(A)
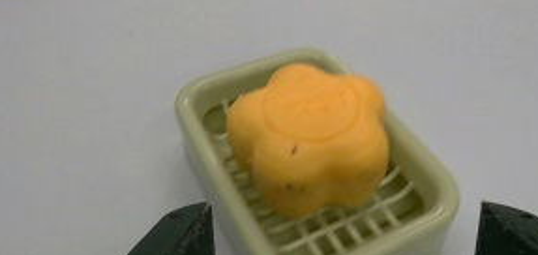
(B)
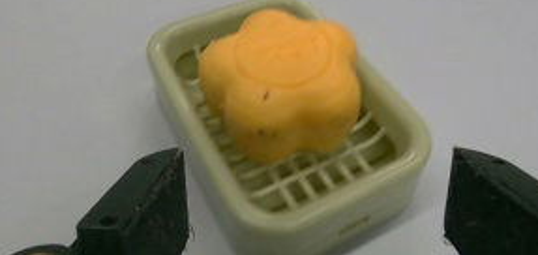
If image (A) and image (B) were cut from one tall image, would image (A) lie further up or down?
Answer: up
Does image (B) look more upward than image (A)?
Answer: no
